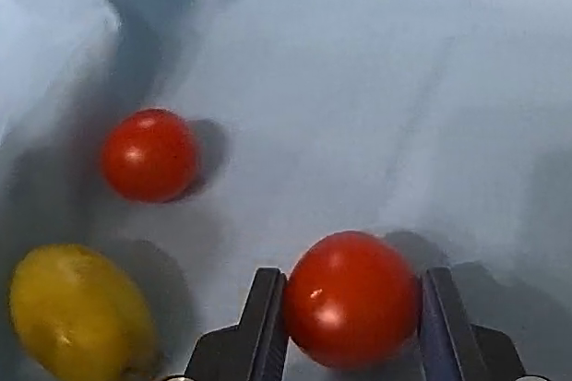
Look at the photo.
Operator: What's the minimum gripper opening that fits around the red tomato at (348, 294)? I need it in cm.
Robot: 2.7 cm
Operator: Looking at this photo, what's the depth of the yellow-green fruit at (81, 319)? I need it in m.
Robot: 0.115 m
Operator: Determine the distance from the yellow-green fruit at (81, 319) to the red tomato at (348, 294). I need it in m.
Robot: 0.063 m
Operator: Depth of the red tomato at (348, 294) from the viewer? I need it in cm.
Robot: 10.7 cm
